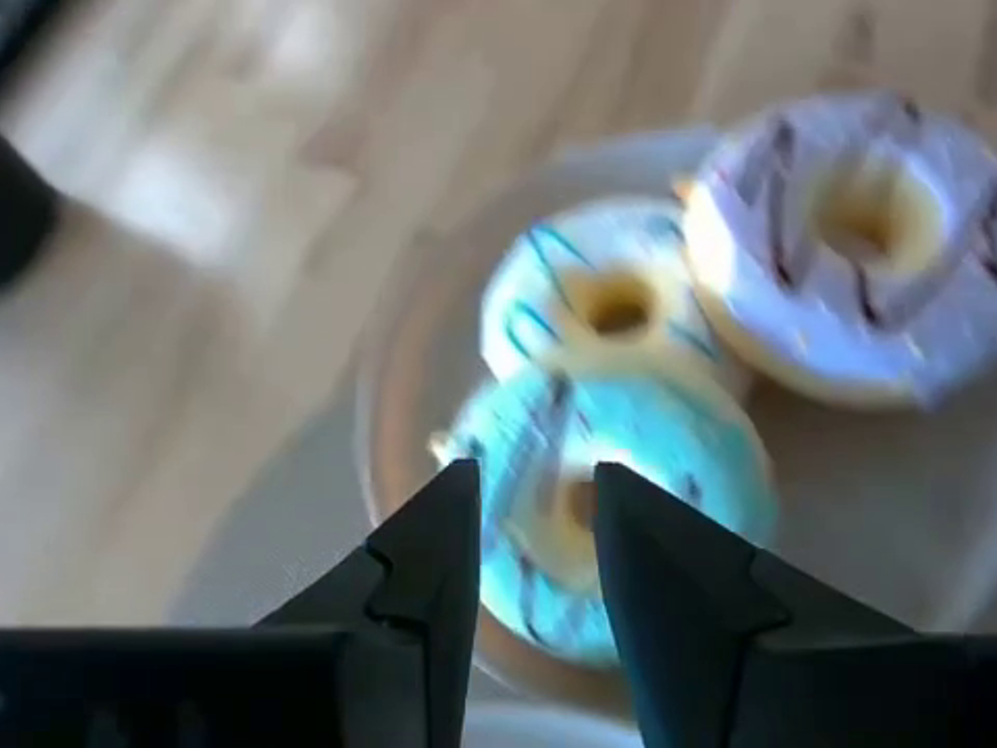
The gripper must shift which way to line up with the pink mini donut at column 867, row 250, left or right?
Right.
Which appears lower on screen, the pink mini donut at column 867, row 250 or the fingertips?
The fingertips.
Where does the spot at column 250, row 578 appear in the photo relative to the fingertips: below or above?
Below.
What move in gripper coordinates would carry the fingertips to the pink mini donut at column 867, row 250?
Right: 83 millimetres, up: 29 millimetres, forward: 70 millimetres.
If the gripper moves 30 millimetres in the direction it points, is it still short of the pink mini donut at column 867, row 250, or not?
Yes.
